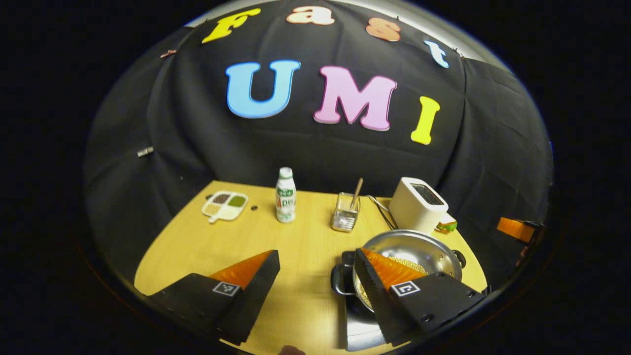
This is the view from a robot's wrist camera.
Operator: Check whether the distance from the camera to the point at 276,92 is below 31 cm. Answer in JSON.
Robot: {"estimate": false}
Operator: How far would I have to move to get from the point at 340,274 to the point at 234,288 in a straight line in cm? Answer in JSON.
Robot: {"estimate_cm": 28.0}
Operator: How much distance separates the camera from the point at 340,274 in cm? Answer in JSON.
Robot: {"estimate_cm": 27.4}
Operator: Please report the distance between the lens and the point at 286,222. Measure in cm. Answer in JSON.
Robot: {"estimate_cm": 50.0}
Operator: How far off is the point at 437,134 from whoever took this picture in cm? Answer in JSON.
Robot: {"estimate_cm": 64.0}
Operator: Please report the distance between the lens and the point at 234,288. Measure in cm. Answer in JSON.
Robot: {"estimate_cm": 6.1}
